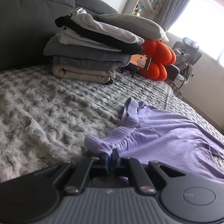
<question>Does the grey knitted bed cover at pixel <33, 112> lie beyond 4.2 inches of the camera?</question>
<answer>yes</answer>
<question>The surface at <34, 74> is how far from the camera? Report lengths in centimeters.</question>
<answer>around 31.0 centimeters</answer>
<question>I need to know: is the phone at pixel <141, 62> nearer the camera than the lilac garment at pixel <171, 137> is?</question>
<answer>no</answer>
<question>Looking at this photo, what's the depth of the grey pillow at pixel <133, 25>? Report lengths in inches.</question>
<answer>around 22.3 inches</answer>
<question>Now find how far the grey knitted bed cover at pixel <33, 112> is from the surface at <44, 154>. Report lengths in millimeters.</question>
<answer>around 97 millimeters</answer>
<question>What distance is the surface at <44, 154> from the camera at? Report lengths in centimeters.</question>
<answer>around 14.2 centimeters</answer>
